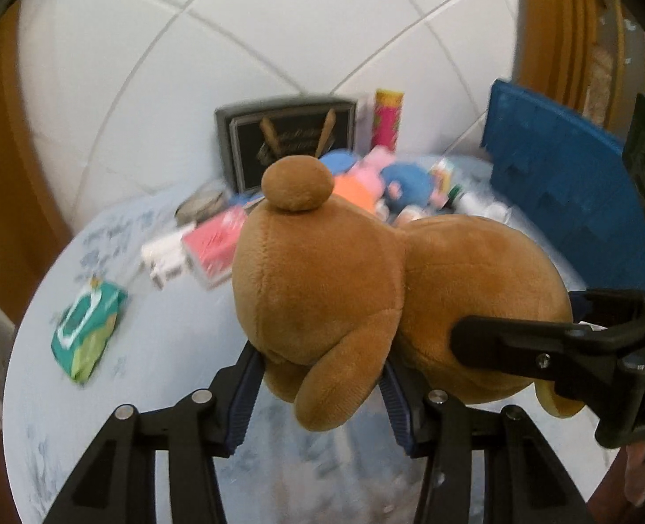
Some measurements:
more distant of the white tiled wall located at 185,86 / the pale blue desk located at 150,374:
The white tiled wall
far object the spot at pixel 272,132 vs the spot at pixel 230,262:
The spot at pixel 272,132
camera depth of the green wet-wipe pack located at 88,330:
23.8 centimetres
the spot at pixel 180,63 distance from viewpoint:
41.2 centimetres
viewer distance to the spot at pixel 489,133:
52.4 centimetres
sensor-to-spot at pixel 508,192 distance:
54.8 centimetres
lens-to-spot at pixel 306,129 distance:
49.0 centimetres
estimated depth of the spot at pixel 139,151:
50.4 centimetres
